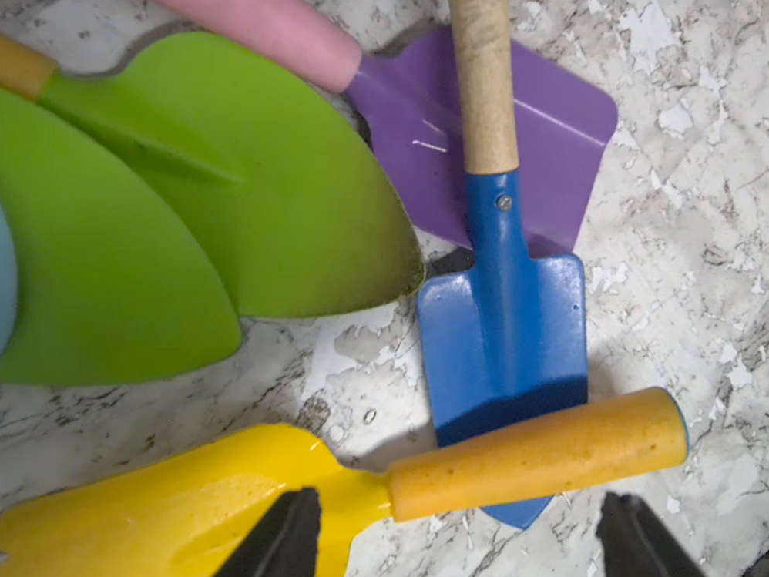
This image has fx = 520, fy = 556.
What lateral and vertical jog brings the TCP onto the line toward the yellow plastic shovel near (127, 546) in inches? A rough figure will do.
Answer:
4 inches left; 2 inches down
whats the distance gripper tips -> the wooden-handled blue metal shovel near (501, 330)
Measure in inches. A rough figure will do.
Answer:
about 3 inches
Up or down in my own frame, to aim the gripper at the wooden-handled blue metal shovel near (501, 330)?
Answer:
down
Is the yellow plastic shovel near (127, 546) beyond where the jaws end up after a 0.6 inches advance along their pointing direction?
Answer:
yes
